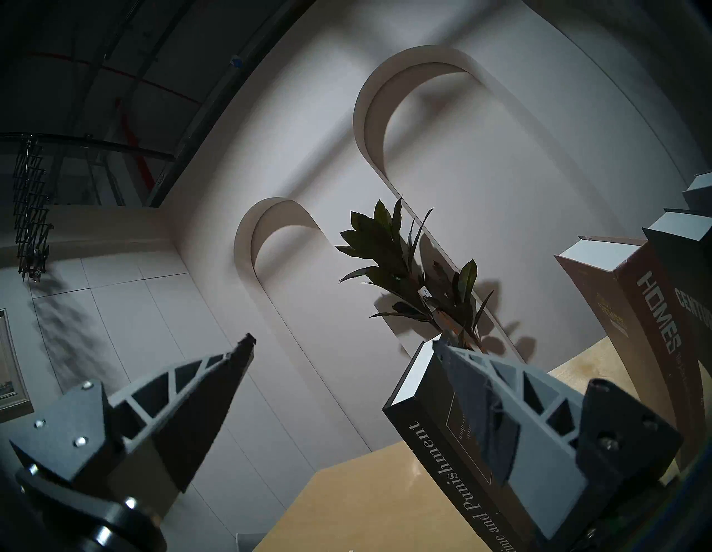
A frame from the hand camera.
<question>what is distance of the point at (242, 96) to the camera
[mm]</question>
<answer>The depth is 1858 mm.</answer>
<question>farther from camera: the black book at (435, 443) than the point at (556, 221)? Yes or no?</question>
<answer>no</answer>
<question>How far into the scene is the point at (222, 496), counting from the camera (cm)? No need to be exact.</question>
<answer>About 137 cm.</answer>
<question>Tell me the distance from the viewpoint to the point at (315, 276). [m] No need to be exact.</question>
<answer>Roughly 1.98 m from the viewpoint.</answer>
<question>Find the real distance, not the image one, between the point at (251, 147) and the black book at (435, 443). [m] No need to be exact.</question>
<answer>About 2.10 m.</answer>
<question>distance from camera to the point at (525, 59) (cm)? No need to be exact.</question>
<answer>I'd estimate 113 cm.</answer>
